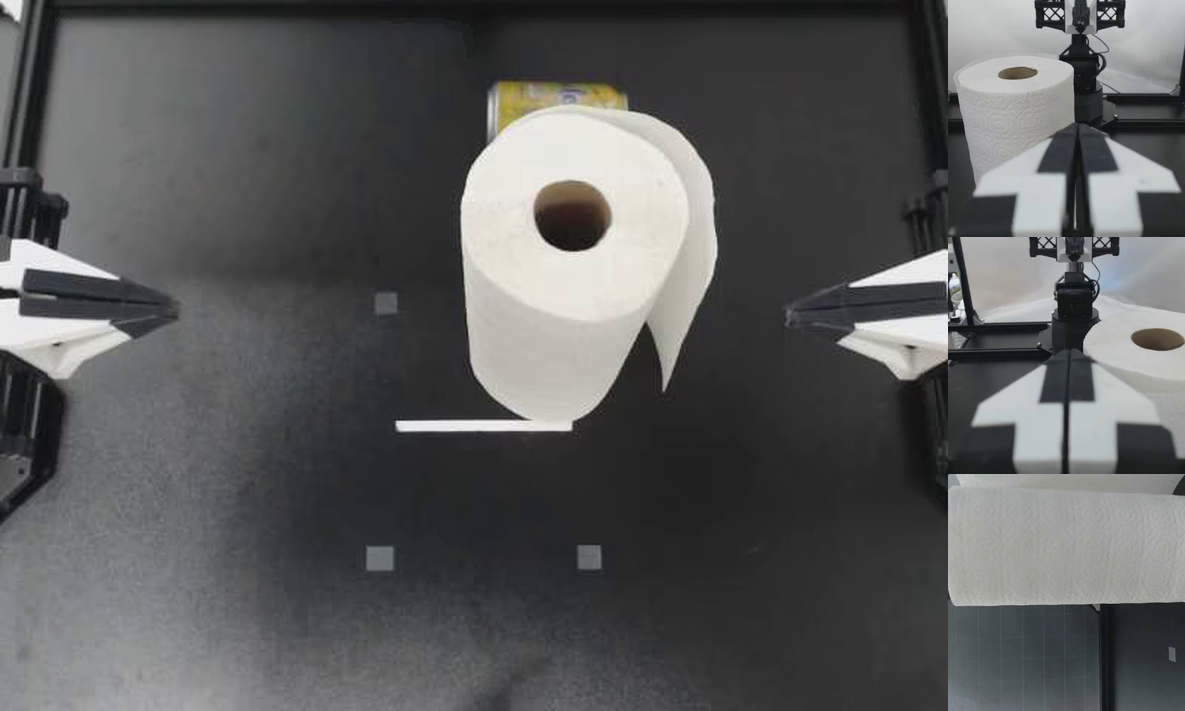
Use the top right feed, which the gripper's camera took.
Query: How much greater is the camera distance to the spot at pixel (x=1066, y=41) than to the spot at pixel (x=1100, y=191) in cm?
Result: 72.2
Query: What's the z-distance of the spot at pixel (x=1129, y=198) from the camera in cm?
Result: 6.1
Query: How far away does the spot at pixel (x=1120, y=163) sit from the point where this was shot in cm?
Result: 7.5
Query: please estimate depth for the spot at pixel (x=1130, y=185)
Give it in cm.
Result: 6.6
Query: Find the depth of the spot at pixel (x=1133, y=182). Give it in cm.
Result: 6.7
